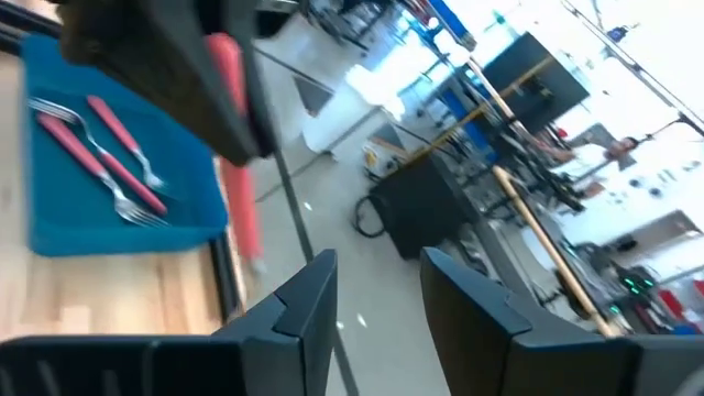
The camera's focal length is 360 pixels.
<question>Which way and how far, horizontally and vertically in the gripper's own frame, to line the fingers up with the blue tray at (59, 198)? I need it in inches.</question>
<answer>left: 12.7 / down: 3.0</answer>
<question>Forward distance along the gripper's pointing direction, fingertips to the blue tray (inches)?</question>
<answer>10.1</answer>
